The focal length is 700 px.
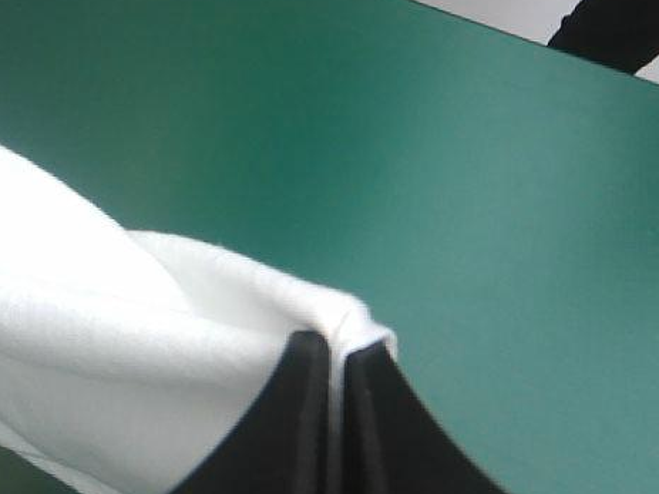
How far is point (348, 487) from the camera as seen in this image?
10.0cm

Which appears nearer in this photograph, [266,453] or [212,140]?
[266,453]

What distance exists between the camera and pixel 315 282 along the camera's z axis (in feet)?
1.675

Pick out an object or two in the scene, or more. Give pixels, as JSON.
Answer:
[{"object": "T-shirt", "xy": [46, 315]}]

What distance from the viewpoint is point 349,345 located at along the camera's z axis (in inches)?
4.42

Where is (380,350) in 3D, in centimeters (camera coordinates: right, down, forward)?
(0.8, 1.6, 11.1)

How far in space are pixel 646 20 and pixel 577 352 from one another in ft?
2.349

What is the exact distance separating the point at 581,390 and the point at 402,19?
0.347 metres

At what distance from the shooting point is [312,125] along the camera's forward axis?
57.0 cm

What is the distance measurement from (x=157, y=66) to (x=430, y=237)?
27.9 centimetres

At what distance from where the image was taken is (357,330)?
0.386 feet

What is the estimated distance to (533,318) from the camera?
0.498 meters

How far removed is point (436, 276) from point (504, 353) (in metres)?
0.070

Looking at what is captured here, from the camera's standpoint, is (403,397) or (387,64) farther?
(387,64)

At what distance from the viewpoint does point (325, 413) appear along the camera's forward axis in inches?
3.86

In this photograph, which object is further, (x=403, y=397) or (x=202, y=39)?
(x=202, y=39)

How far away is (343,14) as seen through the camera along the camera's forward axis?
624 millimetres

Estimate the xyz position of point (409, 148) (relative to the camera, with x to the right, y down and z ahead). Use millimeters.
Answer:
(64, -79, 560)
